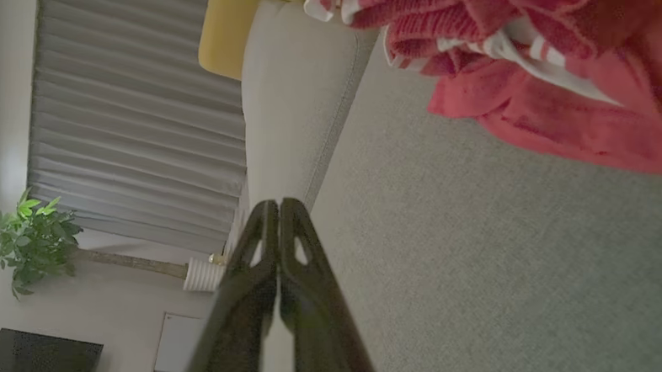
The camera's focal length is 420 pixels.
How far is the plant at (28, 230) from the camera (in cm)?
360.8
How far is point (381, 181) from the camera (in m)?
0.302
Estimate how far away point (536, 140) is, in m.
0.167
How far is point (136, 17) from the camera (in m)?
3.583
